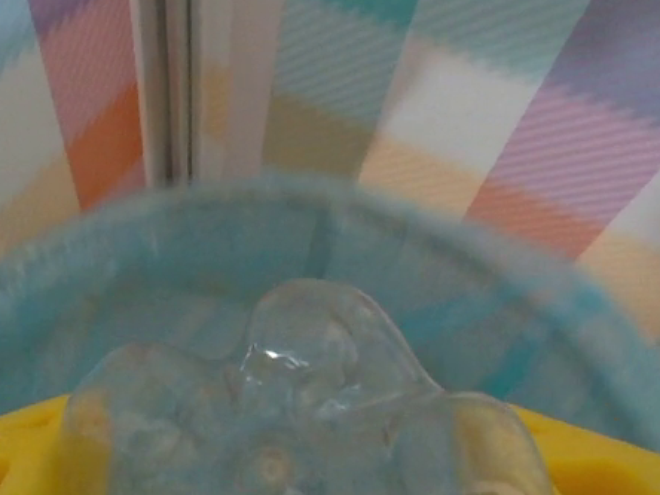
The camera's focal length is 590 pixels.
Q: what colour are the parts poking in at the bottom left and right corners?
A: They're yellow.
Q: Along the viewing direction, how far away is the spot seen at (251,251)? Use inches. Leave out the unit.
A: 9.6
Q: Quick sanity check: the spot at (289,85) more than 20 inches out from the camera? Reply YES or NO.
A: NO
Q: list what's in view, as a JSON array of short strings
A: ["clear rounded lumpy object", "translucent blue-green round container", "multicoloured patterned backdrop", "yellow gripper parts"]
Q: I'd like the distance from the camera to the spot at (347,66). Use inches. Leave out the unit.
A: 16.0
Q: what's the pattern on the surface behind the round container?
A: multicoloured checks with fine ribbed stripes
